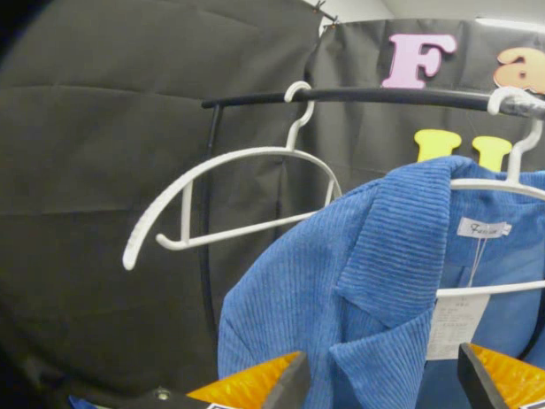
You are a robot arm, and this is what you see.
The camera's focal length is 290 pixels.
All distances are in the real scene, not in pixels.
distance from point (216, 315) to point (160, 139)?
70.3 centimeters

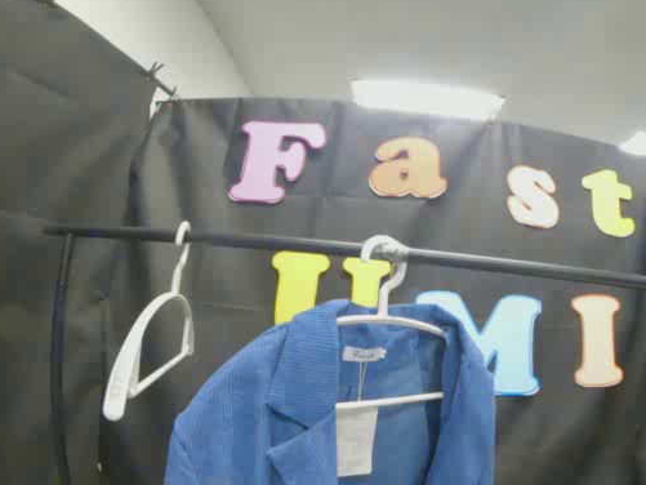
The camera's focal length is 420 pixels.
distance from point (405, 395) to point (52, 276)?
96.5 centimeters

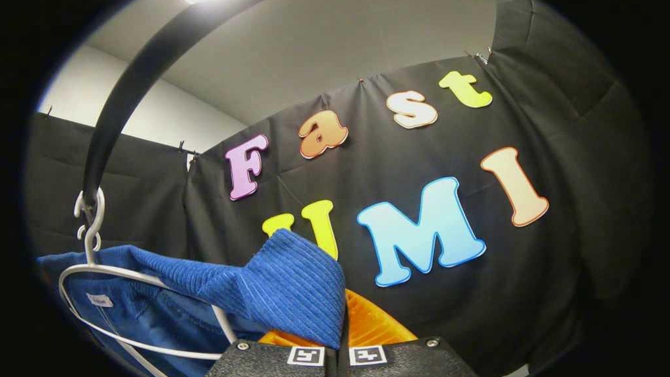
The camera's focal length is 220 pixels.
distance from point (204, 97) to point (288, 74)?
114.9 centimeters

